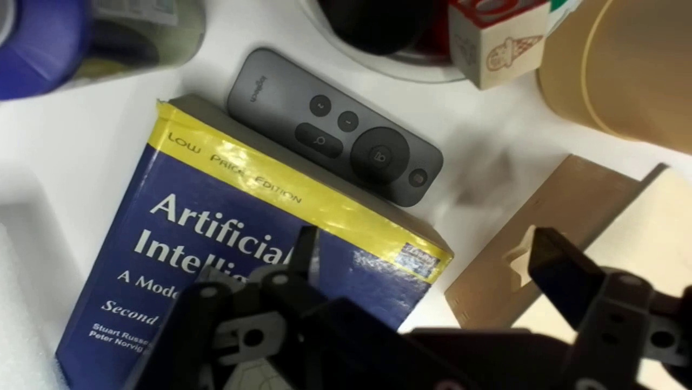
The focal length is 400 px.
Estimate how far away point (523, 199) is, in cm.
28.7
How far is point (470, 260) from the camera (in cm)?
30.3
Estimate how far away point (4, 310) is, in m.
0.222
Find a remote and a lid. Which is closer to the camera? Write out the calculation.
Remote: pixel (284, 103), depth ≈ 23.7 cm
Lid: pixel (44, 45), depth ≈ 9.6 cm
Depths: 9.6 < 23.7
Closer: lid
